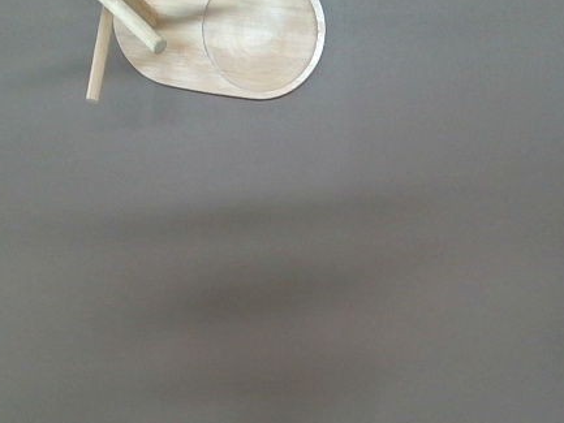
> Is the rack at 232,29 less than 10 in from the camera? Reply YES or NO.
NO
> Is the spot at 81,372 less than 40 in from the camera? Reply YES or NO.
YES
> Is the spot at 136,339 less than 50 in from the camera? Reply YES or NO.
YES
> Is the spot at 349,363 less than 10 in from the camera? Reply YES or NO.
NO
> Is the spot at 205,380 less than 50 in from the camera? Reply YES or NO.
YES
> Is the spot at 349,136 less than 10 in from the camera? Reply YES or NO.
NO
